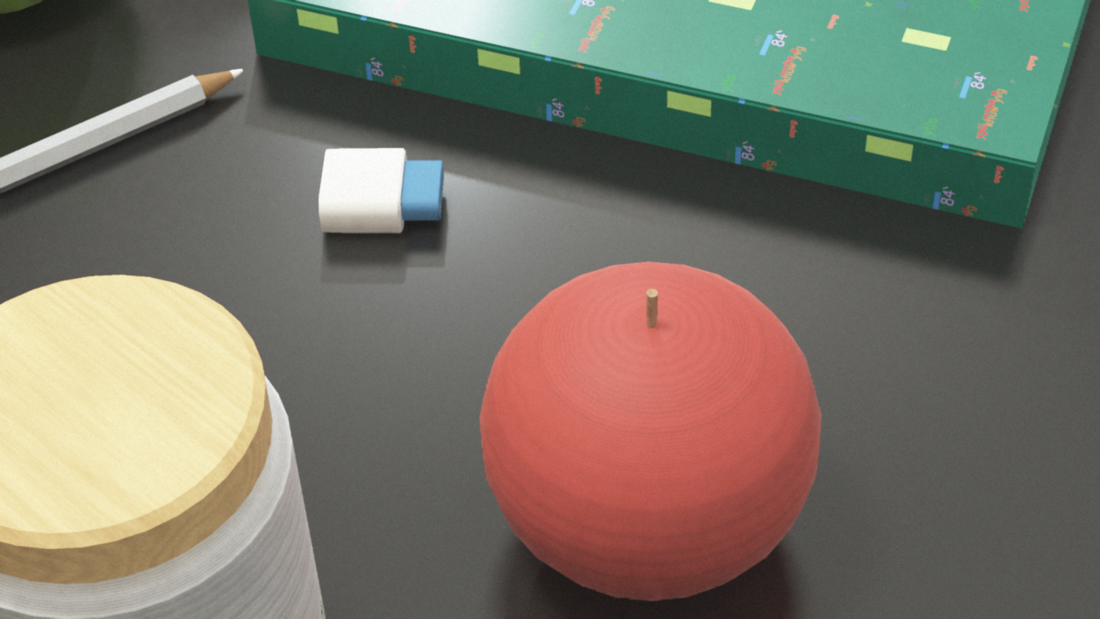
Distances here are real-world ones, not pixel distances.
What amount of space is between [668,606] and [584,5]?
200 millimetres

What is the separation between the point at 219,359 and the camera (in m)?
0.397

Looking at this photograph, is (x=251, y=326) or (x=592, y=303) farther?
(x=251, y=326)

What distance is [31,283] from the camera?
0.571 metres

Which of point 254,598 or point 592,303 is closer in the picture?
point 254,598

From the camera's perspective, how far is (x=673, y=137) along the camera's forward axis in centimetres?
59.9

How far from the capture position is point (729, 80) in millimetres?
585

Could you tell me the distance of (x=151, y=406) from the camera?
15.31 inches

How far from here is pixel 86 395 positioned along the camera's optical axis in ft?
1.284

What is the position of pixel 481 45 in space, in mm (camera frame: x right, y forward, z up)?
(-20, 600, 77)

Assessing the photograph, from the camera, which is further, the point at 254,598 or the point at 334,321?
the point at 334,321

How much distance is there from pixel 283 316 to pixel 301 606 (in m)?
0.150

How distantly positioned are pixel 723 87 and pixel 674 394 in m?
0.161

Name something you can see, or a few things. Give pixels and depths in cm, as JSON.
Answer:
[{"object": "plug", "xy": [378, 190], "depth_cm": 57.4}]

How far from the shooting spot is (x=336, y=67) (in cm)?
62.8

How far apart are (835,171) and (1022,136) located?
0.175ft

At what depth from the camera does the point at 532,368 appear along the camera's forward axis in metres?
0.459

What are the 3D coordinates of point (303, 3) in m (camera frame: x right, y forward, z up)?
(-0.074, 0.615, 0.092)
